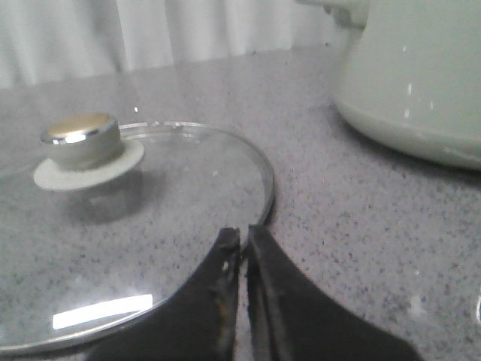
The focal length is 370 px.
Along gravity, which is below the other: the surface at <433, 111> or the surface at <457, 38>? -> surface at <433, 111>
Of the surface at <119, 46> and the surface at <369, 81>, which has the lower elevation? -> surface at <119, 46>
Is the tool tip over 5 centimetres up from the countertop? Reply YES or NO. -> YES
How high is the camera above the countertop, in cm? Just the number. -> 14.9
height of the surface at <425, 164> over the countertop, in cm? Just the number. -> 0.0
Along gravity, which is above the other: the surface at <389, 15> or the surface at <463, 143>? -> surface at <389, 15>
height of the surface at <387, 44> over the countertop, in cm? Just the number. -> 8.9
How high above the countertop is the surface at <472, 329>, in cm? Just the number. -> 0.0
